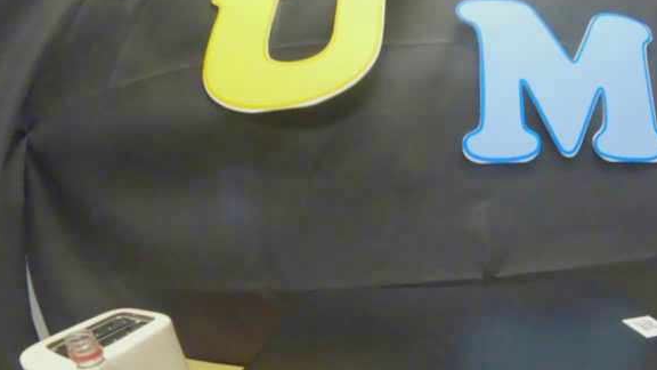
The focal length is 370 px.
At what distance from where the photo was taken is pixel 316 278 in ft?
1.730

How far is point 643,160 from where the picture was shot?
0.395 meters

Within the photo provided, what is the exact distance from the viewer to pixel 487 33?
1.595 feet

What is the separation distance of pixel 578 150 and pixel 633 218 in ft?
0.487

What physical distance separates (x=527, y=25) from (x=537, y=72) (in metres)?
0.100

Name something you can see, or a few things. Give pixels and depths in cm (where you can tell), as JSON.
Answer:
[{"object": "white toaster", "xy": [142, 359]}, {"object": "black electric oven", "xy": [468, 342], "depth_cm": 22.9}]

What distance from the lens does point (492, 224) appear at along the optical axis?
46.3 centimetres

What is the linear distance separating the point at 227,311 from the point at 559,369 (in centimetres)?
52.1

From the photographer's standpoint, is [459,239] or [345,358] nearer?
[345,358]

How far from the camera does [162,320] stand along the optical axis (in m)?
0.415

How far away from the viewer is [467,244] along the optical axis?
1.549 ft

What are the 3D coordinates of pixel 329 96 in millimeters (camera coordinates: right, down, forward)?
(-5, -144, 520)

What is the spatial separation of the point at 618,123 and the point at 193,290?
75.3cm

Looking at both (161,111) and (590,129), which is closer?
(590,129)

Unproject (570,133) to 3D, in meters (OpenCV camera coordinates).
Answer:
(0.339, -0.096, 0.437)

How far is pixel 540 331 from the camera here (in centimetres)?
22.1

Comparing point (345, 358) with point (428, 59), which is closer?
point (345, 358)

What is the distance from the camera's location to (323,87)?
52.3 centimetres
